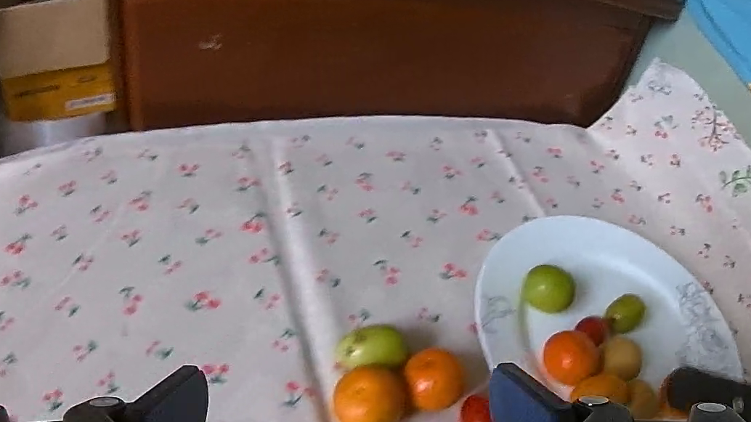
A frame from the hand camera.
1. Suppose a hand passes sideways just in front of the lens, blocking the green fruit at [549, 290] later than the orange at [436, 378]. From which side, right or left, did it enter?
Left
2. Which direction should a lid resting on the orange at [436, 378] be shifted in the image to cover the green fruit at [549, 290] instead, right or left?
Right
